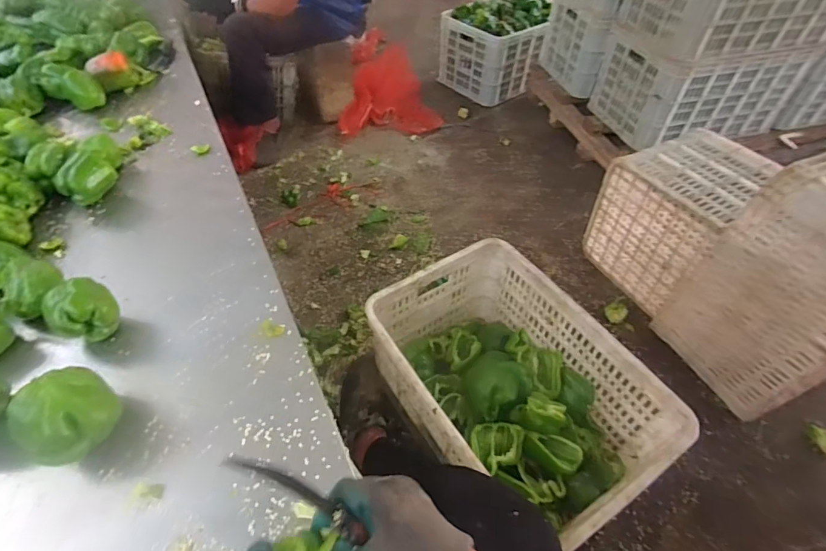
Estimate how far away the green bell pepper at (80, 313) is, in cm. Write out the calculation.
Endpoints: (40, 309), (120, 309)
Actual span: about 11.9 cm
Apparent span = 120 - 40 = 80 px
Focal length: about 430 px
Distance from the camera = focal length * actual span / apparent span = 430 * 11.9 / 80 = 64.0 cm
